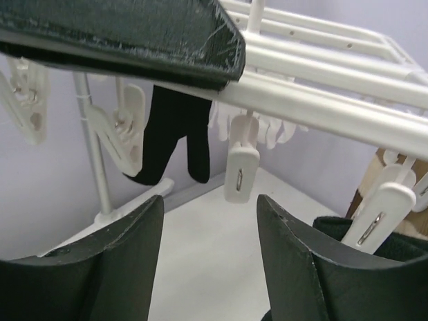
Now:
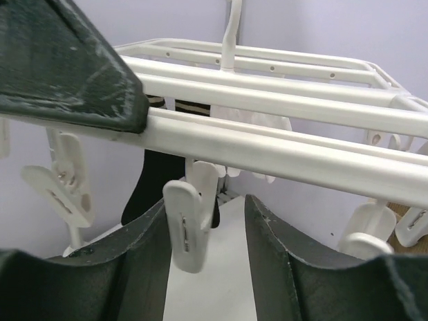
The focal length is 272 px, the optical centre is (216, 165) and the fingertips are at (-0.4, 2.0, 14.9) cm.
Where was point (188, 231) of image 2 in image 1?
[242, 177]
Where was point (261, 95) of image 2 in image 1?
[297, 61]
